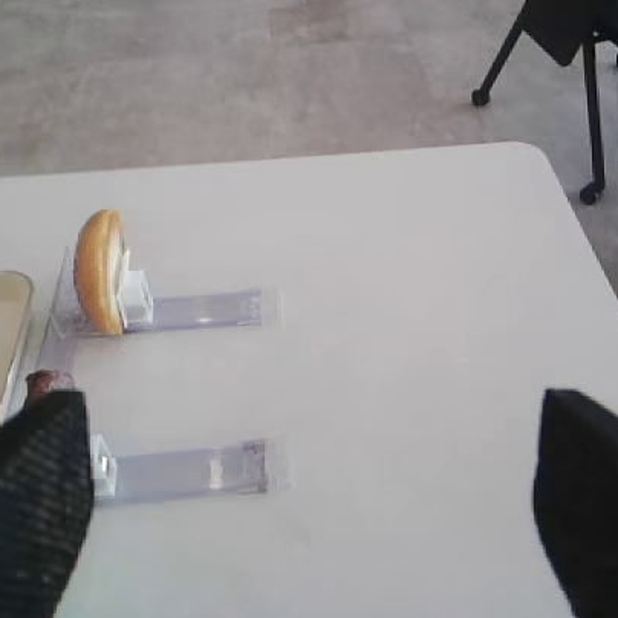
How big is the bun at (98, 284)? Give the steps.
Actual span ≈ 8.8 cm
Opposite edges: (98, 211), (98, 331)
Span in pixels = 331 − 211 = 120 px
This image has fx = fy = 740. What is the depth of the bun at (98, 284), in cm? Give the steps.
Distance from the camera = focal length × actual span ÷ span in pixels = 740 × 8.8 ÷ 120 = 54.3 cm
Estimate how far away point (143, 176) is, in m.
0.747
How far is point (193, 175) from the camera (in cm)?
74.5
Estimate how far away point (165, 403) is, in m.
0.549
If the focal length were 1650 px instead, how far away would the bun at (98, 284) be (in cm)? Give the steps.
Distance from the camera = focal length × actual span ÷ span in pixels = 1650 × 8.8 ÷ 120 = 121.0 cm
